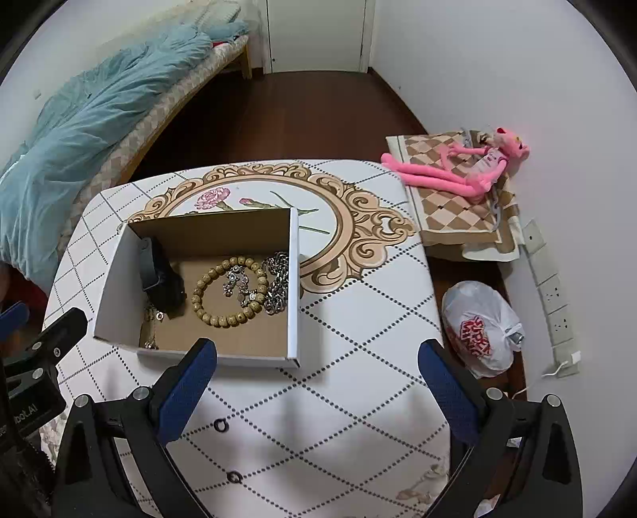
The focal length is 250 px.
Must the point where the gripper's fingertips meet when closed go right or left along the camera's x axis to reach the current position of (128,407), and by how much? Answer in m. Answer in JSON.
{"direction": "left", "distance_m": 0.062}

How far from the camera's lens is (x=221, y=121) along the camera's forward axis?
1202 millimetres

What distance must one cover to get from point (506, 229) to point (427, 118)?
31.52 inches

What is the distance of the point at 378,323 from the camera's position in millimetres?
225

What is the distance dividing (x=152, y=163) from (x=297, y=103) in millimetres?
947

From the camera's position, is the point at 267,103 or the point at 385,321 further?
the point at 267,103

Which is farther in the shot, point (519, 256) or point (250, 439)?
point (519, 256)

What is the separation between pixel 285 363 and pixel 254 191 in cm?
22.5

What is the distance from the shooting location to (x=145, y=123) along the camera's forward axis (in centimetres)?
47.3

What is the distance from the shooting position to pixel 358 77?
1614 mm

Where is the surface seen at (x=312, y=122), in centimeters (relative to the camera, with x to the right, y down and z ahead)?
(-2.1, -81.3, 117.1)

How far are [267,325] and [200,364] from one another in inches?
5.23

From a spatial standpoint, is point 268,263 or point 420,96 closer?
point 268,263

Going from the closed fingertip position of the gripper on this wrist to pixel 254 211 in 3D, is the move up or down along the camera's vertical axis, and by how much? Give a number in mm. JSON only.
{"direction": "up", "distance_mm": 86}

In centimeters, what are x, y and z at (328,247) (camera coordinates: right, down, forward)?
(1.2, -2.6, 26.3)

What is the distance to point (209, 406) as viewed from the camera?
185 mm

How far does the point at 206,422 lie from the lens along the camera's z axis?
0.581 ft

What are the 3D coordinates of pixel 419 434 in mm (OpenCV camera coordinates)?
(94, 149, 174)

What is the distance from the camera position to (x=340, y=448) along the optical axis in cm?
17.1

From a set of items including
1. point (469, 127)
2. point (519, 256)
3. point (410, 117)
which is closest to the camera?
point (519, 256)

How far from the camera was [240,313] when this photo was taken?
21.9 cm

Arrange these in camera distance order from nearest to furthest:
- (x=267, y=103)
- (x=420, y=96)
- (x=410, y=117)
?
(x=420, y=96), (x=410, y=117), (x=267, y=103)

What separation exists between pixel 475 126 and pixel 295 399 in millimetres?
1009

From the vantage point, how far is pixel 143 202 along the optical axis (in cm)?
30.0

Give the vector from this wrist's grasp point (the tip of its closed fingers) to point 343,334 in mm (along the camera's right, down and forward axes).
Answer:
(24, 22, 91)

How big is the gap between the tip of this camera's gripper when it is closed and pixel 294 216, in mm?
102

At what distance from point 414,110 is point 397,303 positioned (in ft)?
4.57
